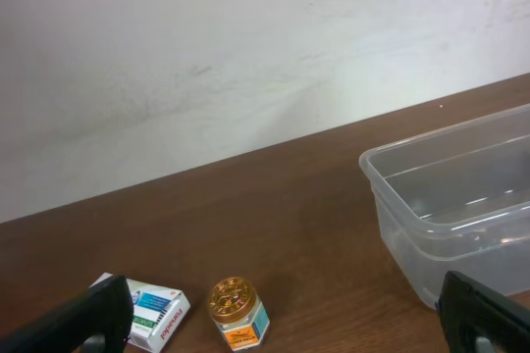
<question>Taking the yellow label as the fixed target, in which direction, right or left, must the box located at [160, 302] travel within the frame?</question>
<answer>Right</answer>
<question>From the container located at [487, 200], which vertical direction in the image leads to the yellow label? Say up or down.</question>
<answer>Down</answer>
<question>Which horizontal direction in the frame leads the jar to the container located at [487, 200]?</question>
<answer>Right</answer>
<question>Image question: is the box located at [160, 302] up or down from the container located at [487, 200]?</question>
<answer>Down</answer>
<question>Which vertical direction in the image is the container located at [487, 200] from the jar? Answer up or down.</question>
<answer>Up</answer>
